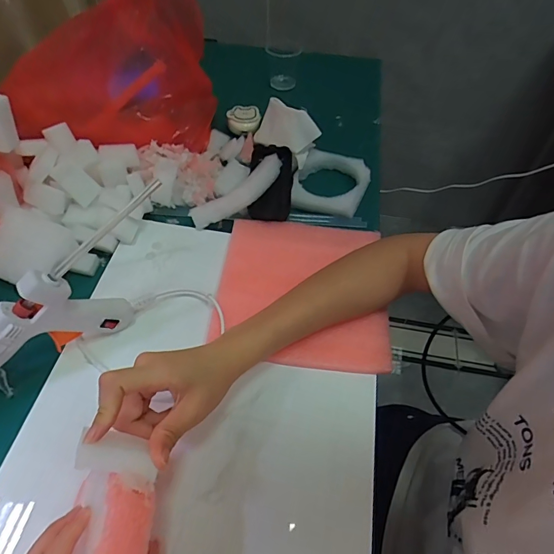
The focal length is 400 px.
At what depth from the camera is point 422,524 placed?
1.402 ft

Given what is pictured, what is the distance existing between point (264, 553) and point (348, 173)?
1.448 feet

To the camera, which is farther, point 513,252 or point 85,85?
point 85,85

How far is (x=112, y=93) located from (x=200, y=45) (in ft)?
0.397

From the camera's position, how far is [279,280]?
16.75 inches

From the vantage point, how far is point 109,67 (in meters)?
0.473

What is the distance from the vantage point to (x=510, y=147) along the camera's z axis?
49.47 inches

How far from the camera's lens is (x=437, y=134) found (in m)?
1.229

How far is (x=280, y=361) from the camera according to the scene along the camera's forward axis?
1.251 ft

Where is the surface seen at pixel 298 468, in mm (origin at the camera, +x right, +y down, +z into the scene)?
(17, 158, 334)

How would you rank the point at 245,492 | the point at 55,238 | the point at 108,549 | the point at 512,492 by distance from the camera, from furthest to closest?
the point at 55,238 → the point at 245,492 → the point at 512,492 → the point at 108,549

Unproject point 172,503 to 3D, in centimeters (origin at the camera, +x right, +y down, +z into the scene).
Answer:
(-8.1, 17.5, 31.2)

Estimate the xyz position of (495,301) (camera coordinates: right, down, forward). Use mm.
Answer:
(166, 19, 306)

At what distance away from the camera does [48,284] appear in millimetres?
312

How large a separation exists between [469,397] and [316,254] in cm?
99.7

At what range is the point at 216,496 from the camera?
1.043 ft

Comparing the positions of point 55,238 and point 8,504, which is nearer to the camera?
point 8,504

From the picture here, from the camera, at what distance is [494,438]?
1.090ft

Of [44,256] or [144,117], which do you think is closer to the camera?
[44,256]

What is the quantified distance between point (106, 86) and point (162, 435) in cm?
42.2

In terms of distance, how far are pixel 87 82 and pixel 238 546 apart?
0.507 m

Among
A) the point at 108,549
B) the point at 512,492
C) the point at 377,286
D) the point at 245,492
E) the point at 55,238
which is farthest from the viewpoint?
the point at 55,238

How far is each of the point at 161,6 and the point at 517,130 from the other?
1158 millimetres
